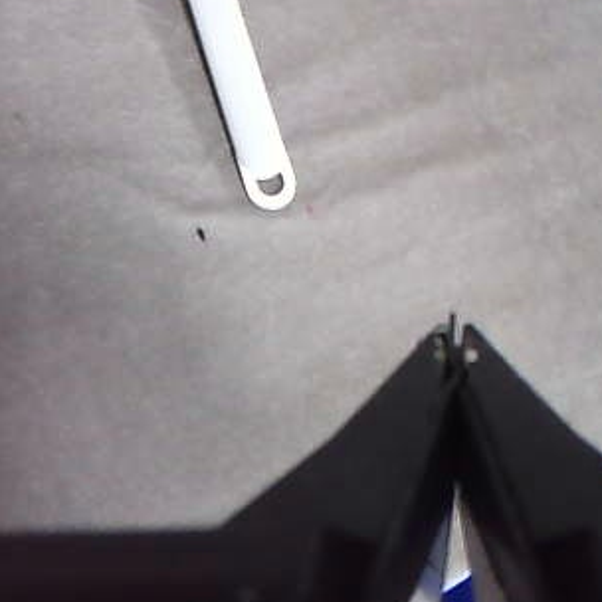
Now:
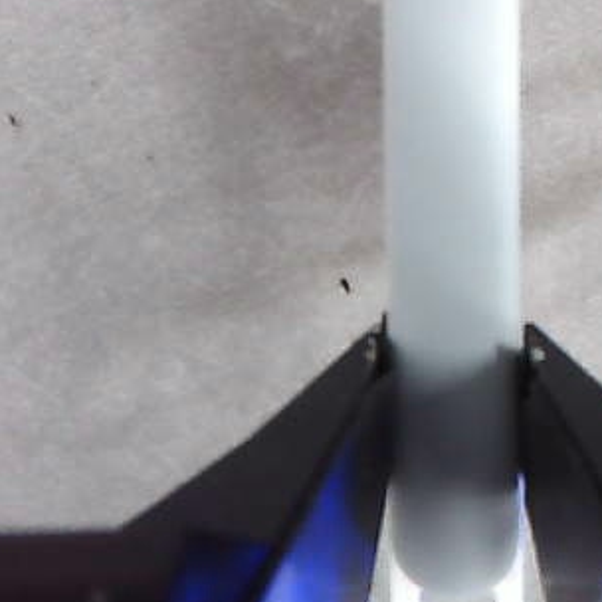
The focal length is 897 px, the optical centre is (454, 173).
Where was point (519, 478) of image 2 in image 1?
on the gripper
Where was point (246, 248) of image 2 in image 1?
[110, 197]
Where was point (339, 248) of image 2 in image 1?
[195, 203]
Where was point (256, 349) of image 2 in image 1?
[118, 282]
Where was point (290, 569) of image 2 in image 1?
on the gripper
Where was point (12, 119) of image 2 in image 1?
out of view
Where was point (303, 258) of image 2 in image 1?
[163, 209]
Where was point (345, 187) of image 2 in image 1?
[202, 154]
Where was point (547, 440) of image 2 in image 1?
on the gripper
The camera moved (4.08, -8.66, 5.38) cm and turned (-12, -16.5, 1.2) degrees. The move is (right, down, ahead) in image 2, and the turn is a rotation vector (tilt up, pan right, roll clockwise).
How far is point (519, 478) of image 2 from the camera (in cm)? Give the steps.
Match in image 1: it moves with the camera, so can't triangulate
Depth ~ 12.3 cm
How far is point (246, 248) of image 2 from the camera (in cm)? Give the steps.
Match in image 1: (110, 197)
Lens distortion: small
Without the rotation = (110, 197) rotated by (12, 16.5, -1.2) degrees = (380, 15)
Disparity in y = 15 - 248 = -233 px
Pixels from centre = 15 - 173 = -158 px
Depth = (focal length * move down - pixels from centre * move ahead) / disparity = (897 * (-8.66) - (-158) * 5.38) / (-233) = (-7768.02 - (-850.04)) / (-233) = -6917.98 / (-233) = 29.7 cm
